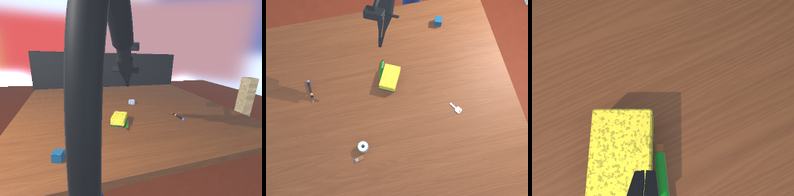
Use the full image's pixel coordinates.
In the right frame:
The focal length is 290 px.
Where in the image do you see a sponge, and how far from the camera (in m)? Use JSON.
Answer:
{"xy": [618, 153], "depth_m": 0.287}

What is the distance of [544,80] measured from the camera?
1.163 ft

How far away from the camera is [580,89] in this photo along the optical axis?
34.9 cm

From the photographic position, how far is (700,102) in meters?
0.340

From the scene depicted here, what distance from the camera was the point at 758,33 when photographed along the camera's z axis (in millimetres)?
367

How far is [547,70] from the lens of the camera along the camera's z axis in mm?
359

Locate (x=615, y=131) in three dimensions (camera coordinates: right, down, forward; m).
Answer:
(-0.048, 0.034, 0.294)

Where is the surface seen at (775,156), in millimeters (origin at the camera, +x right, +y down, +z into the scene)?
(123, 65, 317)

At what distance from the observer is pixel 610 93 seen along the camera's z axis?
0.346 metres

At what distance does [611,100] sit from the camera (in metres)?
0.344

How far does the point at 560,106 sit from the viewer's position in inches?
13.50

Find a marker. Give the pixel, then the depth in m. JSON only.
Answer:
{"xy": [663, 188], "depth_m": 0.299}
